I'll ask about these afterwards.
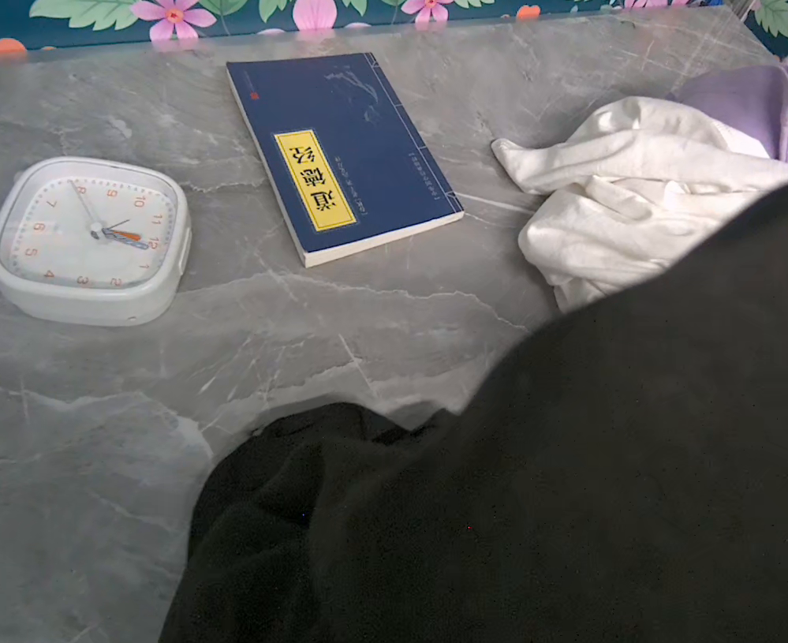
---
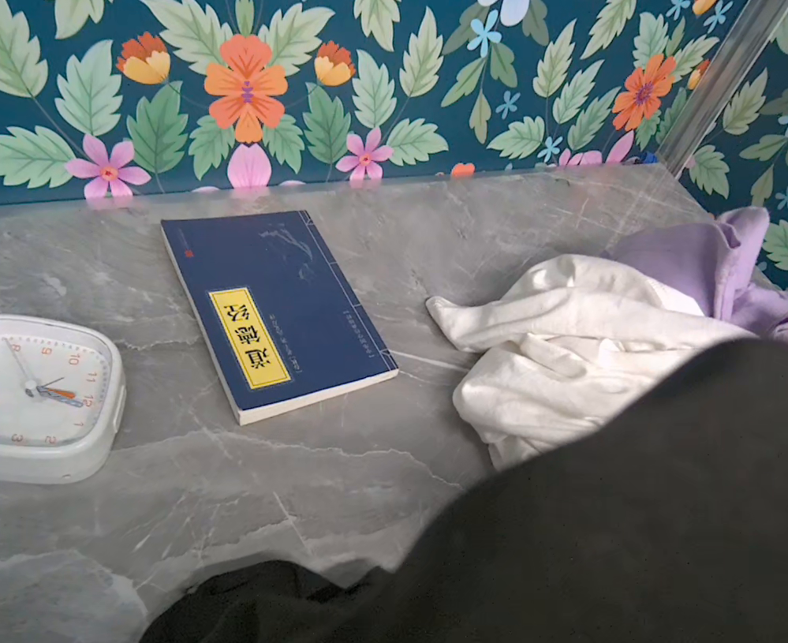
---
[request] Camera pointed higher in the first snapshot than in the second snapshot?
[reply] no
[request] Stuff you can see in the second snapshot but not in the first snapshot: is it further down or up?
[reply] up
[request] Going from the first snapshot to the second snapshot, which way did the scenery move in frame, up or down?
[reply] down
